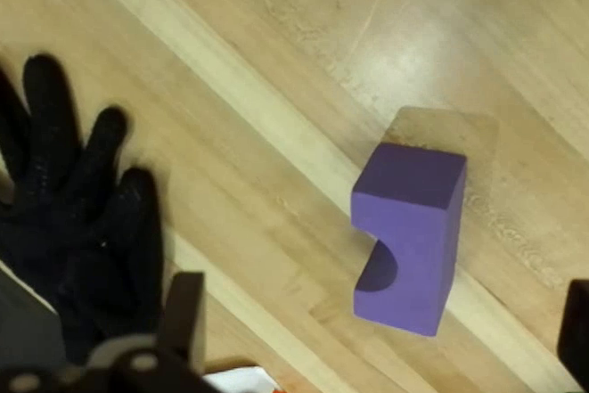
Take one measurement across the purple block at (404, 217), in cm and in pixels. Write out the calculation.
True size ≈ 8.1 cm
Opposite edges: (392, 325), (413, 147)
Size in pixels = √((413 - 392)² + (325 - 147)²) = 179 px
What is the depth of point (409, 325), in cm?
29.4
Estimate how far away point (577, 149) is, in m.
0.246
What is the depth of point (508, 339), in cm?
32.7
